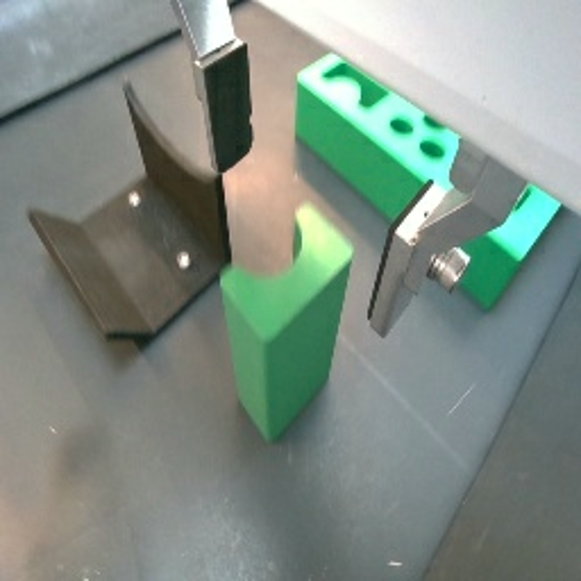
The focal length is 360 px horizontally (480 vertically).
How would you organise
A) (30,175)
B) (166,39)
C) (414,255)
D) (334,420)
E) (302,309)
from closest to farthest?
(414,255) → (302,309) → (334,420) → (30,175) → (166,39)

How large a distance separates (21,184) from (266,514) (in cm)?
32.8

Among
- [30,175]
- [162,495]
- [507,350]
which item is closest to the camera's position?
[162,495]

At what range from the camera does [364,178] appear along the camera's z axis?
32.6cm

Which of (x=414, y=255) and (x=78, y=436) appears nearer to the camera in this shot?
(x=414, y=255)

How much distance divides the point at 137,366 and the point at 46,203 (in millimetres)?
172

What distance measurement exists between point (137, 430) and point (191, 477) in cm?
4.6

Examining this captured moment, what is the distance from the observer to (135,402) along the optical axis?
0.795 ft

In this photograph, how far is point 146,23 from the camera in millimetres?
452

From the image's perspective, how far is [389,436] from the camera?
235 mm

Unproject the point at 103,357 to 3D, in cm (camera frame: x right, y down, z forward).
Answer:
(-13.2, 3.7, 25.8)

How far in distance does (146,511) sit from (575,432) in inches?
9.92

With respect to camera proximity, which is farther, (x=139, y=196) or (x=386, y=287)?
(x=139, y=196)

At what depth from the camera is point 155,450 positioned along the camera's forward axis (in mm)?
228

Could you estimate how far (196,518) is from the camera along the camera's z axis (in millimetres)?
211

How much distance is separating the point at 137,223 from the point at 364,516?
24.9cm

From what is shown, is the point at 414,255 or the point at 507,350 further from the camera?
the point at 507,350

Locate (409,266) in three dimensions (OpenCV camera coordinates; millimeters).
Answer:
(40, -6, 112)

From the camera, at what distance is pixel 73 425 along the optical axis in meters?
0.235

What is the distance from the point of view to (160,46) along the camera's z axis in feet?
1.518

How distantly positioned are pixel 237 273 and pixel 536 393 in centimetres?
20.8

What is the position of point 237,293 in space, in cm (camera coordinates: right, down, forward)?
(-2.1, 0.1, 16.2)

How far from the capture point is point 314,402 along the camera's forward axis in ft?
0.802
